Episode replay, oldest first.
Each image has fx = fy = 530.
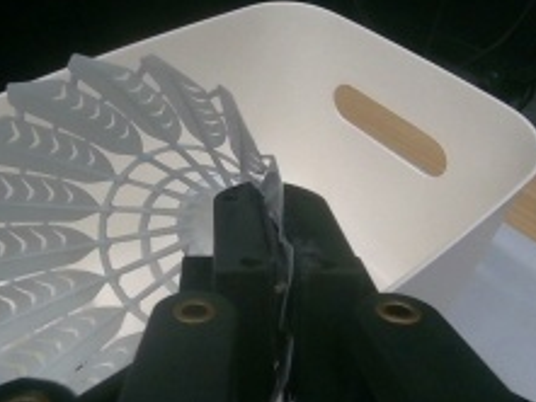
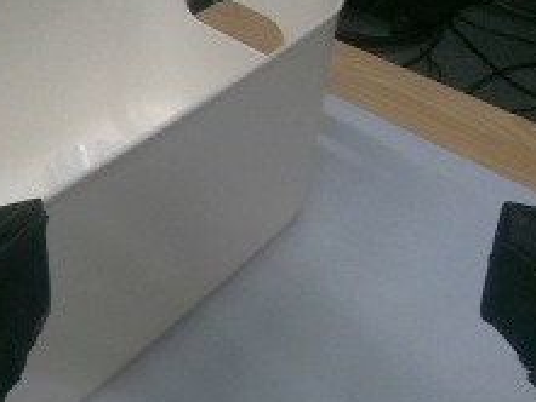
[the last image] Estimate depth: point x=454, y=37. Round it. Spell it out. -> One hundred sixty-four centimetres.
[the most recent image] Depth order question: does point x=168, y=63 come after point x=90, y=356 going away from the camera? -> Yes.
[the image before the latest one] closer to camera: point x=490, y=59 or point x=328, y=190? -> Point x=328, y=190.
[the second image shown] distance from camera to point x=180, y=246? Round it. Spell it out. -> Twenty-three centimetres.
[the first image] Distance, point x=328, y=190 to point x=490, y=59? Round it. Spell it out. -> One hundred twenty-four centimetres.
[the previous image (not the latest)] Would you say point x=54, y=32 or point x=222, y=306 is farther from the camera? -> Point x=54, y=32.
